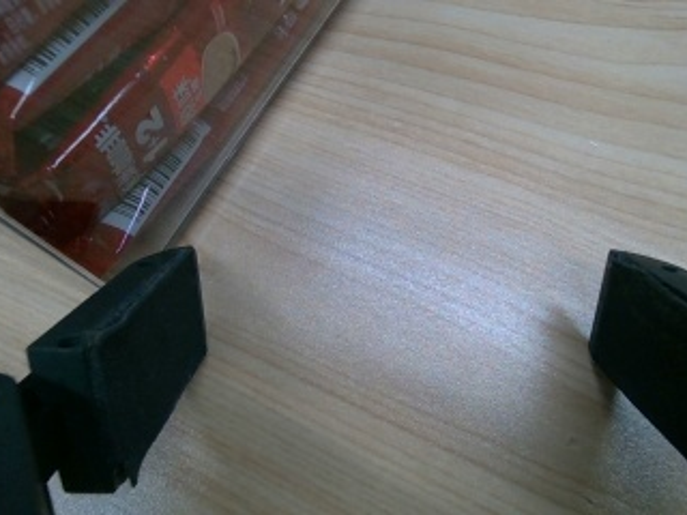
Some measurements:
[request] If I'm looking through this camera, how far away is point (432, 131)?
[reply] 125 mm
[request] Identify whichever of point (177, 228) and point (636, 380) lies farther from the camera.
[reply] point (177, 228)
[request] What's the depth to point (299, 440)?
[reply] 92 mm
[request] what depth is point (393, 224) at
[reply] 113 mm
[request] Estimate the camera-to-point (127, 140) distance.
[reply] 85 mm
